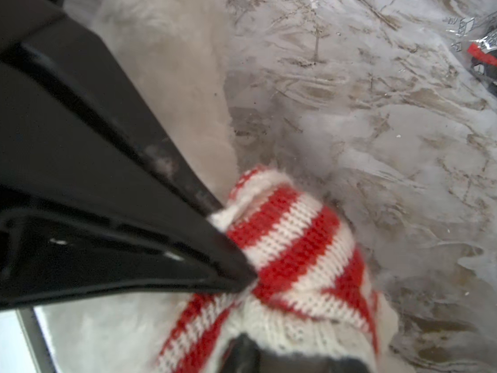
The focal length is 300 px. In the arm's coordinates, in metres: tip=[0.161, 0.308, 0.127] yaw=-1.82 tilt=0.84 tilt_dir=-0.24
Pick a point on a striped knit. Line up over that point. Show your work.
Striped knit: pixel (307, 311)
Spot straight below the gripper: (289, 334)
Error right in the picture ≈ 0.004 m
Error up in the picture ≈ 0.007 m
Picture right, in the arm's axes = (cos(yaw), sin(yaw)) = (cos(-1.82), sin(-1.82)) = (-0.247, -0.969)
Picture up, in the arm's axes = (-sin(yaw), cos(yaw)) = (0.969, -0.247)
Move = error right × picture right + error up × picture up = 0.004 × (-0.247, -0.969) + 0.007 × (0.969, -0.247) = (0.006, -0.006) m
Target = tip + move = (0.161, 0.308) + (0.006, -0.006) = (0.167, 0.302) m
Length of the move = √(0.006² + (-0.006)²) = 0.008 m
Lined up before the move (within 0.02 m)? 0.008 < 0.02, so yes
